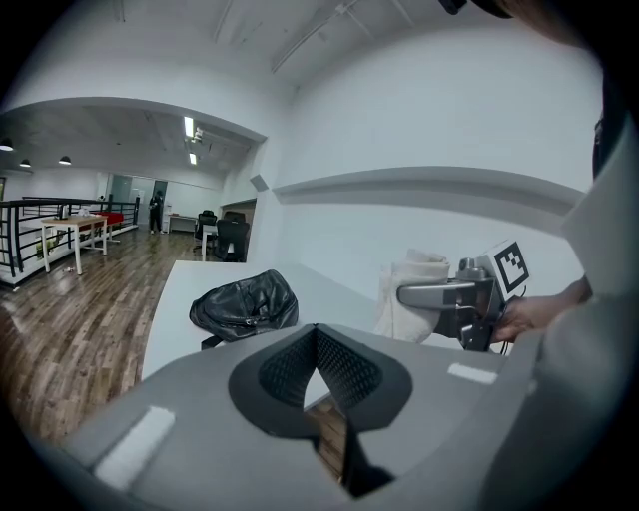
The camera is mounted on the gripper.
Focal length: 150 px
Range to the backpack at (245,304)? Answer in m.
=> The backpack at (245,304) sits about 0.461 m away.
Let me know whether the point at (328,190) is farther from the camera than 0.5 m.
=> Yes.
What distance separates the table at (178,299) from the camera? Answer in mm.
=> Close to 430 mm.
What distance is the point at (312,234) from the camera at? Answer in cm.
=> Looks like 134.1 cm.
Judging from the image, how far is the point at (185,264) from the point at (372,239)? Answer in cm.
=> Just about 115.7 cm.
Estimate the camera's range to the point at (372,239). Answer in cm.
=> 90.7 cm, roughly.
